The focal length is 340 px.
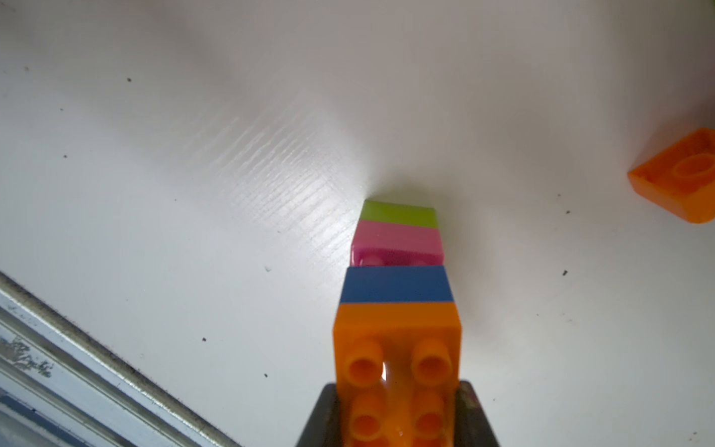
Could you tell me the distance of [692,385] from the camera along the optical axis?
0.178 m

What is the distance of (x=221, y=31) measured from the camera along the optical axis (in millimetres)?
131

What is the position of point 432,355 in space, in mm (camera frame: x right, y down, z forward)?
(19, 30, 82)

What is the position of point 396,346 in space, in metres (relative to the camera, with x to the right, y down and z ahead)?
(0.011, 0.029, 0.087)

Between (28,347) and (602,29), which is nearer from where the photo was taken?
(602,29)

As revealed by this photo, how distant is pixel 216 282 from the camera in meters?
0.174

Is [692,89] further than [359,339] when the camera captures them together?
Yes

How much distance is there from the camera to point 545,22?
0.119 metres

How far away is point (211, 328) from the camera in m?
0.185

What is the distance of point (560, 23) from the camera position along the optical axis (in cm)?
11.8

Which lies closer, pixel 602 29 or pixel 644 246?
pixel 602 29

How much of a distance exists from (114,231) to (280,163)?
0.084m

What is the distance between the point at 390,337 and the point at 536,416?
0.544ft

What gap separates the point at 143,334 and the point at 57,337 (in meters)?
0.043

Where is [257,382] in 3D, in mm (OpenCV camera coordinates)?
(-54, 83, 197)

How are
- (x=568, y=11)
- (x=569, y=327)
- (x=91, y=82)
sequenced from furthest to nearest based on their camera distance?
1. (x=569, y=327)
2. (x=91, y=82)
3. (x=568, y=11)

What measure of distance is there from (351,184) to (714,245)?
17.6 cm

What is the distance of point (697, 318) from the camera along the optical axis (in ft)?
0.530

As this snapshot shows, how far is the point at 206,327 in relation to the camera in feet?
0.606

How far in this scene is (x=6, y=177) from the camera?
160 mm

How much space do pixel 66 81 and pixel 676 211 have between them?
0.773 ft

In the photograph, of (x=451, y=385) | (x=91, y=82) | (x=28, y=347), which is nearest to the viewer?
(x=451, y=385)

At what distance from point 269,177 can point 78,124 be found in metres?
0.078
